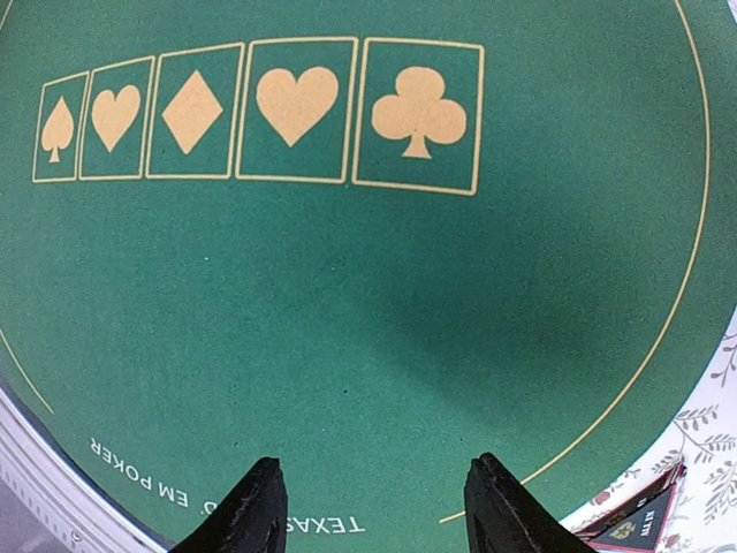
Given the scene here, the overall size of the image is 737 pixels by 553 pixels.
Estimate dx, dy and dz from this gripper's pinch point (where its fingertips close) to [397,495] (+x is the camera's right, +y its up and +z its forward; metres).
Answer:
(0.010, -0.045, 0.060)

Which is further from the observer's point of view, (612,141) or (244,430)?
(244,430)

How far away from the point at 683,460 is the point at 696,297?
0.084 m

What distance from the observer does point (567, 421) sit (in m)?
0.138

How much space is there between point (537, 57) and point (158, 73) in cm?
15.2

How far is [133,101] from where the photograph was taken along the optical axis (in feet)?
0.461

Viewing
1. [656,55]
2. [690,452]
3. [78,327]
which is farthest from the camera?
[78,327]

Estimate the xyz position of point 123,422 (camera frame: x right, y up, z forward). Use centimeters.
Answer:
(-13.1, -7.8, 16.9)

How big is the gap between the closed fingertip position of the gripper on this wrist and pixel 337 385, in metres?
0.057

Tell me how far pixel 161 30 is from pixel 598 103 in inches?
7.14

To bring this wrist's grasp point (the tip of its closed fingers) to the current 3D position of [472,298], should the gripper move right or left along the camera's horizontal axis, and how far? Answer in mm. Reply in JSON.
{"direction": "right", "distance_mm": 35}

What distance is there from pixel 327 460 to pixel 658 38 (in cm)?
22.3

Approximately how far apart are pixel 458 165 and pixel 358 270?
0.051m

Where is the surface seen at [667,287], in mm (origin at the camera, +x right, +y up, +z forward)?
(116, -5, 124)

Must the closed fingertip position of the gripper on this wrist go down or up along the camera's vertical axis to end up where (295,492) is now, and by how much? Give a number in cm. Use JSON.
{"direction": "down", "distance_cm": 4.8}

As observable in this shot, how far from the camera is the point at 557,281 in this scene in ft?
0.427

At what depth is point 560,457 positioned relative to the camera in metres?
0.141

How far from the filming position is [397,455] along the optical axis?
0.150 m

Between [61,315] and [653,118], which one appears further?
[61,315]

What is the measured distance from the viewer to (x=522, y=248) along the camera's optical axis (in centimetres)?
13.0

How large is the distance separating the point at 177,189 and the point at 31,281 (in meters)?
0.123

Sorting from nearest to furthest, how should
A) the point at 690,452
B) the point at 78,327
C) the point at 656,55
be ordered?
the point at 656,55 → the point at 690,452 → the point at 78,327

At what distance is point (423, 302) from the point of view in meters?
0.138

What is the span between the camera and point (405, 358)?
142mm

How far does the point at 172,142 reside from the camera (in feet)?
0.463

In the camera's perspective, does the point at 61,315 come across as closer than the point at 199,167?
No

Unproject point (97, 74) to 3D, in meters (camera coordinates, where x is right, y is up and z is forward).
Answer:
(-0.132, 0.096, 0.141)
